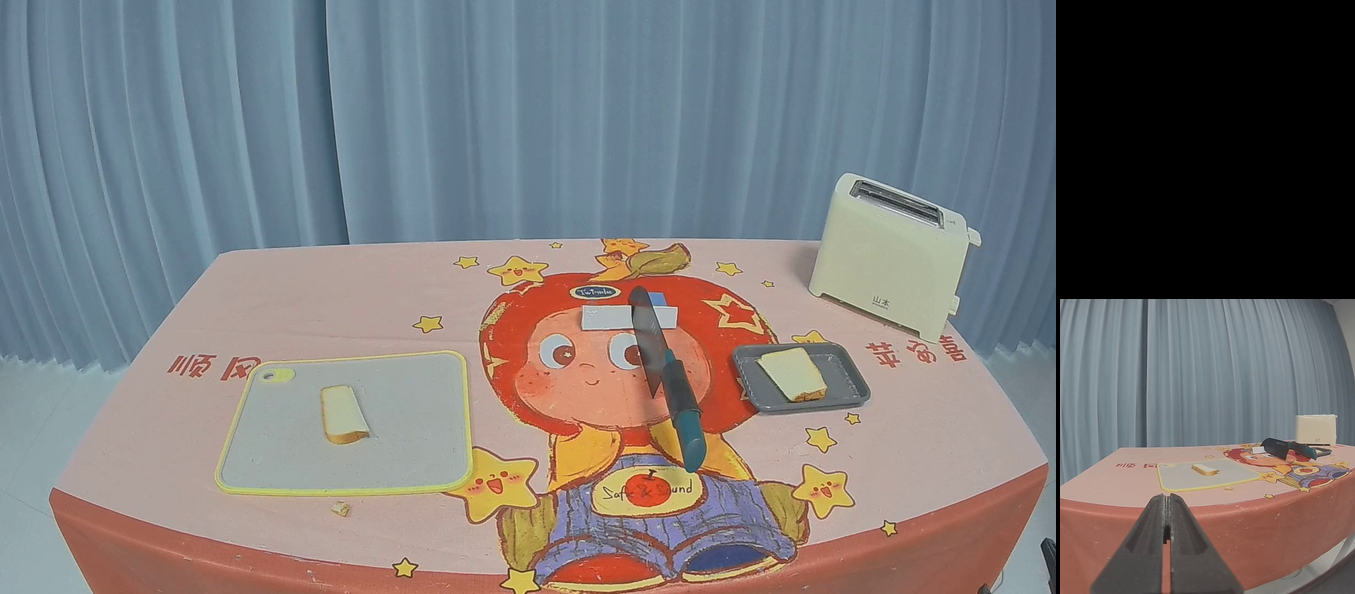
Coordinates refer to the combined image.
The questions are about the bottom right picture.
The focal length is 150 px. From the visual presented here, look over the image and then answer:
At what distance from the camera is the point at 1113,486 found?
290 millimetres

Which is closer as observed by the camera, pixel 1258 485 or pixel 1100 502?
pixel 1100 502

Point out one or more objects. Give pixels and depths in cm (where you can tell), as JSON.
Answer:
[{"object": "knife", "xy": [1287, 447], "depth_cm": 53.3}, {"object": "grey cutting board", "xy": [1179, 477], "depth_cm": 37.9}, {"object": "cream toaster", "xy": [1314, 429]}]

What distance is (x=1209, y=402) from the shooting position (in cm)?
130.5

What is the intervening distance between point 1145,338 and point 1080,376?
724 mm

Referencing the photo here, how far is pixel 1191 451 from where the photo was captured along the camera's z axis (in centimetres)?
71.7

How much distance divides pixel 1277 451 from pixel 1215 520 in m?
0.44

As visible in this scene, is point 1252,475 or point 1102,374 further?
point 1102,374

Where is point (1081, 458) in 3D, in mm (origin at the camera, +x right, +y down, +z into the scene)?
(-1157, 162, 1084)

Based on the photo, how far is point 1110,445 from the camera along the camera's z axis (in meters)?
1.14

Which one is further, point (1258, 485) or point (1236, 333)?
point (1236, 333)

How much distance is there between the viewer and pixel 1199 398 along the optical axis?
127.4 centimetres

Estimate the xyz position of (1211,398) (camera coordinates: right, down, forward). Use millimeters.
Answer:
(45, -422, 1302)

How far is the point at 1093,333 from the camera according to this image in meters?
0.88

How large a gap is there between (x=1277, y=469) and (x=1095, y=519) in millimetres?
467

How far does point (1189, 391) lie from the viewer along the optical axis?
49.21 inches

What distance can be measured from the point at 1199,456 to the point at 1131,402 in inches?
34.32

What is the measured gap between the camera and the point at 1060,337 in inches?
29.81
